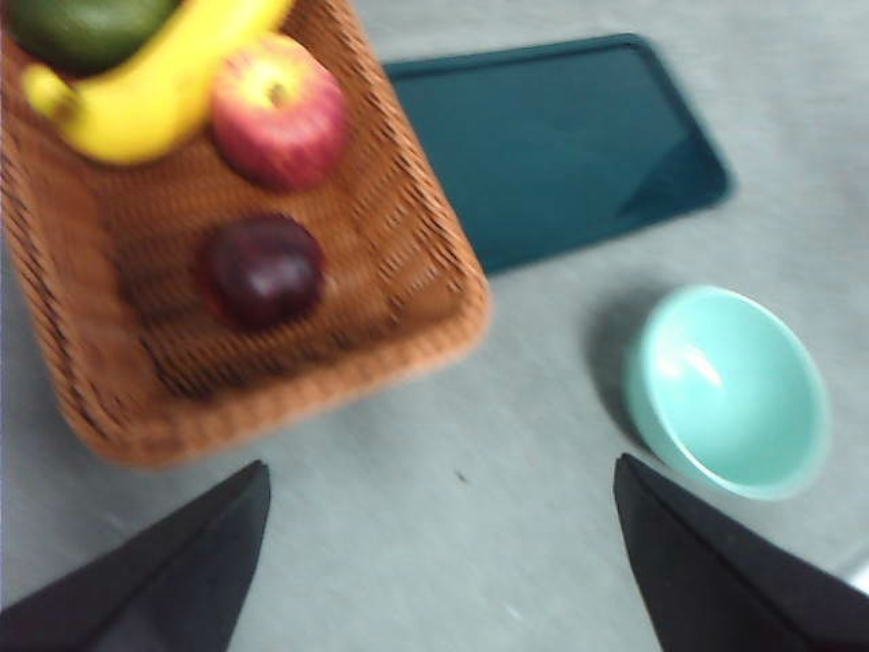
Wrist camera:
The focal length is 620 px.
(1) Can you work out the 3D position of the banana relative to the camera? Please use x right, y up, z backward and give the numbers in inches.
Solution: -5.8, 4.8, -12.2
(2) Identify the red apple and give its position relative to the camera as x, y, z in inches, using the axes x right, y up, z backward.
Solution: -3.2, 4.2, -12.0
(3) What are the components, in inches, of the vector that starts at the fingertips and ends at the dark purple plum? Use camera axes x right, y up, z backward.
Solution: -3.3, 2.2, -6.2
